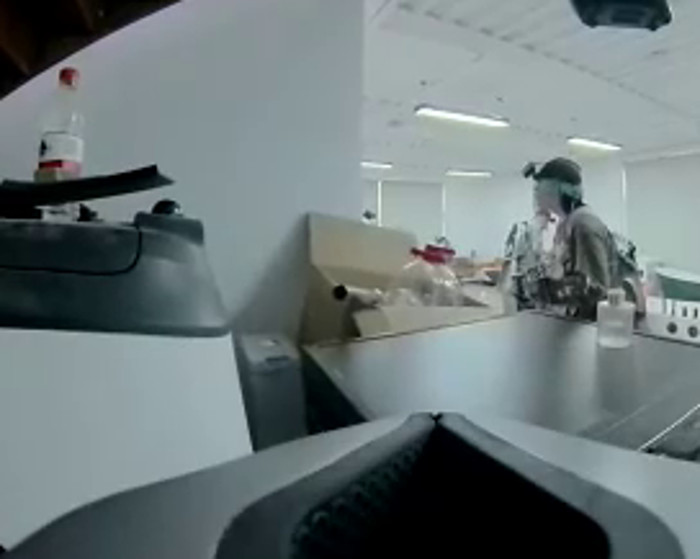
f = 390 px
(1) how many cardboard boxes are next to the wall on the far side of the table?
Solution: just one
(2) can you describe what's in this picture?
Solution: a bright room seen from a gripper camera, with a grey table, a cardboard box, a couple of bottles and someone in a dark cap standing in the background.
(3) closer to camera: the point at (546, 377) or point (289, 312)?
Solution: Closer: the point at (546, 377)
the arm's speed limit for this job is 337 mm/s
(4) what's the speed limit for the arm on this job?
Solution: 337 mm/s
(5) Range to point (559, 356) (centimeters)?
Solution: About 58.1 centimetres.
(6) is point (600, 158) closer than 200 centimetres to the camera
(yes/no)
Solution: No
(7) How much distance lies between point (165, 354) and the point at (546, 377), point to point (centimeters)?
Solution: I get 47.6 centimetres.
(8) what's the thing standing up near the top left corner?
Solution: a bottle with a red cap
